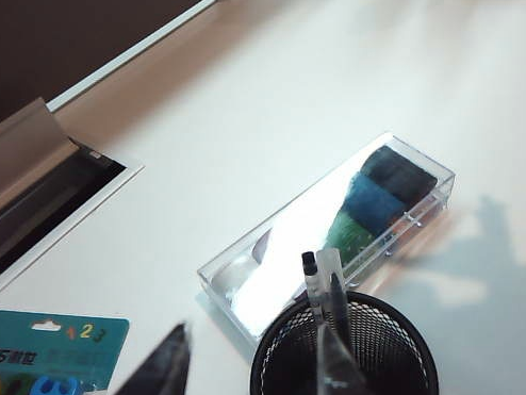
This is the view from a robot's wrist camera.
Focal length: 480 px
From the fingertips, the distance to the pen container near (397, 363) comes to 199 mm.
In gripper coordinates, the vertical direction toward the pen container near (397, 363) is down.
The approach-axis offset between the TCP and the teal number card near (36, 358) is 169 mm.
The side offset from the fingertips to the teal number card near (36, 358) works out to 183 mm to the left.
